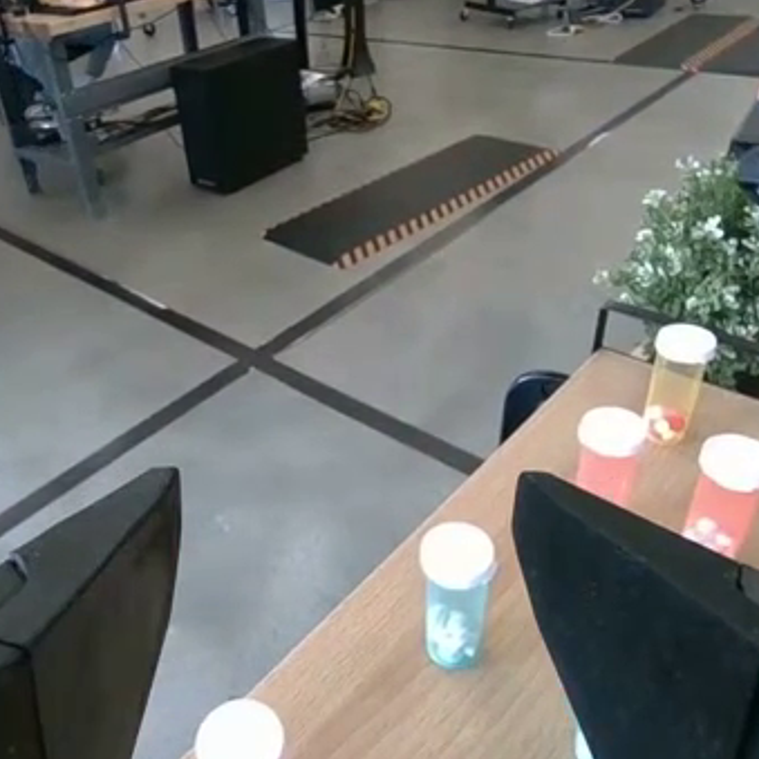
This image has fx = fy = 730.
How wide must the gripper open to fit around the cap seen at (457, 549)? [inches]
1.1in
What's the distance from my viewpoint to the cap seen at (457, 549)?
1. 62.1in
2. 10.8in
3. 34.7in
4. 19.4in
2
